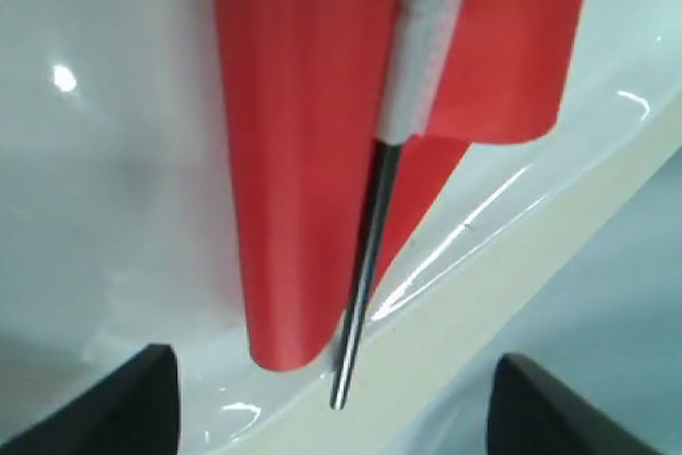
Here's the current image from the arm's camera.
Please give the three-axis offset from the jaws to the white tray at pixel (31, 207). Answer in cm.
left by 4.8; up by 4.1; back by 0.0
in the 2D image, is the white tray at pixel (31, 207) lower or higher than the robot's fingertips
higher
